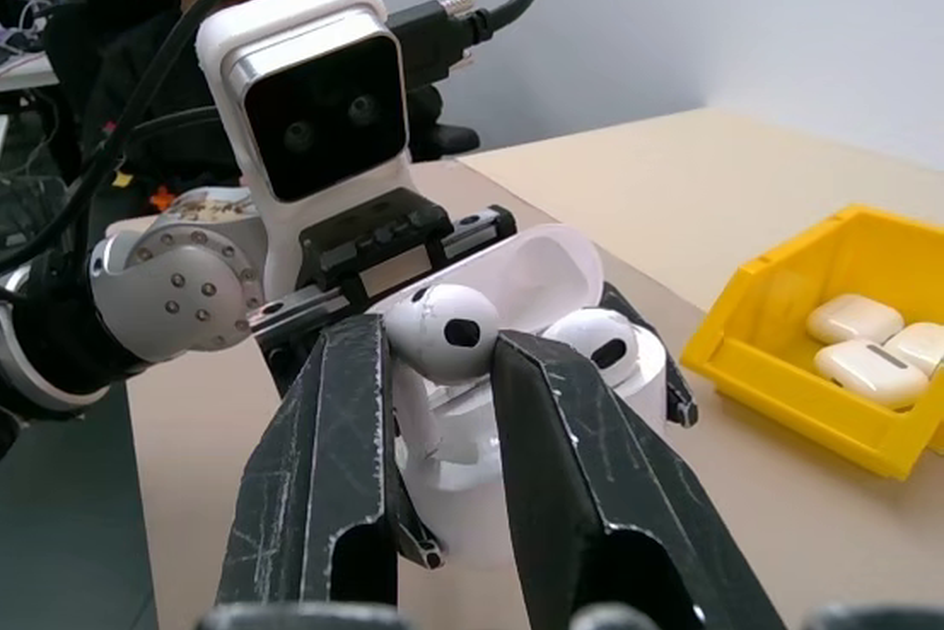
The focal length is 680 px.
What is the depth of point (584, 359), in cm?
8.0
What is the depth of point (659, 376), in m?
0.126
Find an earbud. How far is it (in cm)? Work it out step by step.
Pixel: (442, 330)
Edges: (442, 284), (442, 383)
Apparent span = 383 - 284 = 99 px
Physical span ≈ 1.4 cm
Depth = focal length * physical span / apparent span = 680 * 1.4 / 99 = 9.6 cm
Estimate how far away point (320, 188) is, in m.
0.175
